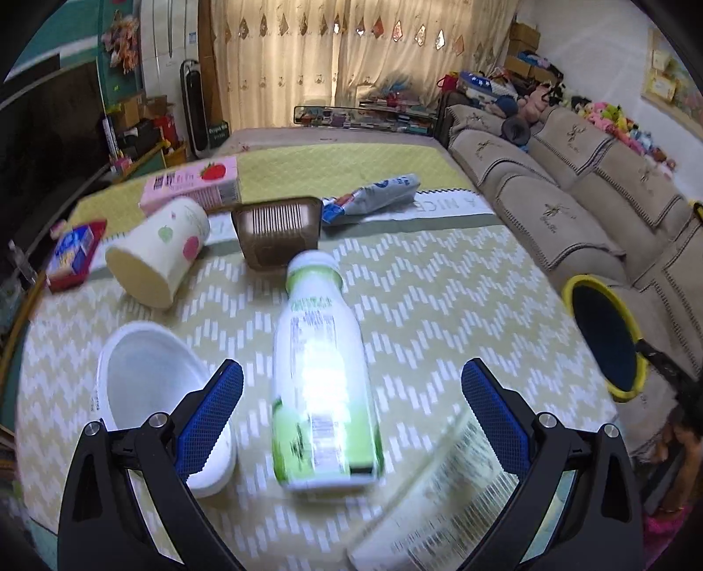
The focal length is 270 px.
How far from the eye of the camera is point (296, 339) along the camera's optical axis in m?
0.133

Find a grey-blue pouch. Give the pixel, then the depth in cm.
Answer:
(374, 193), 27.0 cm

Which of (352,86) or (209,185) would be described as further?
(352,86)

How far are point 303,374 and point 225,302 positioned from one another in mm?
118

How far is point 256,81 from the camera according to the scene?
1891 millimetres

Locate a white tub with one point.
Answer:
(154,395)

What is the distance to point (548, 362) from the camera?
187mm

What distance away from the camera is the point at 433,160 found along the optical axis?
0.368 meters

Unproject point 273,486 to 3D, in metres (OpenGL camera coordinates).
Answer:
(-0.044, -0.115, -0.123)

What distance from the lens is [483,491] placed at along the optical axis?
102mm

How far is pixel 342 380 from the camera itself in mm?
119

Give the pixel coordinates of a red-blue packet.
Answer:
(75, 255)

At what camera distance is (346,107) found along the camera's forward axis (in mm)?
2106

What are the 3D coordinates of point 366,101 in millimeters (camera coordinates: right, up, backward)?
(166, 1791, -2109)

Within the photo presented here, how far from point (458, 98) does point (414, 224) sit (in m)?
2.204

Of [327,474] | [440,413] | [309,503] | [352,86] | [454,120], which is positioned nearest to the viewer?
[327,474]

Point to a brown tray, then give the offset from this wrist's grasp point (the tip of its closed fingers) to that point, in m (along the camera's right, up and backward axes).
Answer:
[277, 233], offset (-0.049, 0.074, -0.048)

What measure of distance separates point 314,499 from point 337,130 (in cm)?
238.5

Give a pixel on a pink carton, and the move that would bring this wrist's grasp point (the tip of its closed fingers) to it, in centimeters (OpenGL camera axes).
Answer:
(193, 185), offset (-16.9, 15.0, -11.4)

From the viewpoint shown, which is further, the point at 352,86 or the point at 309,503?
the point at 352,86

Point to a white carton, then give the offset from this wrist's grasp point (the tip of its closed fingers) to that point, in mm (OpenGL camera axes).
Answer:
(440, 505), offset (47, -75, 32)

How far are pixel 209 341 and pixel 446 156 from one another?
6.871 ft

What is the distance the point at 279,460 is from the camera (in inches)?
3.68
